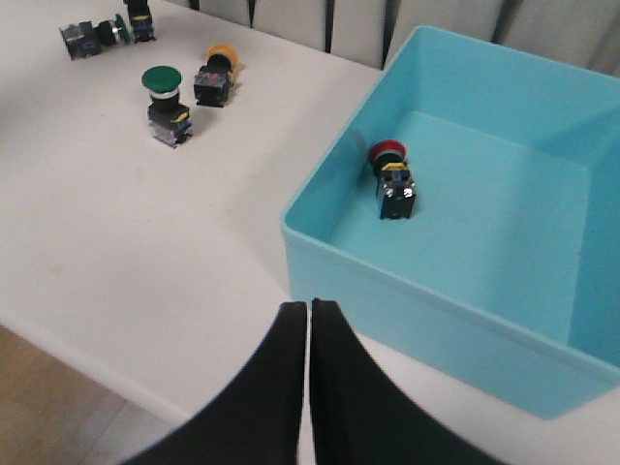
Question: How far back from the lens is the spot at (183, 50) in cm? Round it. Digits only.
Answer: 64

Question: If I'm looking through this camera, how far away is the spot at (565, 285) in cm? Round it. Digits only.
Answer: 44

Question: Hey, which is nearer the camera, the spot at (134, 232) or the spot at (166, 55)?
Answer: spot at (134, 232)

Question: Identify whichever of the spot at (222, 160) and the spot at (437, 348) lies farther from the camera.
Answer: spot at (222, 160)

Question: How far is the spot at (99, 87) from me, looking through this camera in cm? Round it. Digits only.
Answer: 58

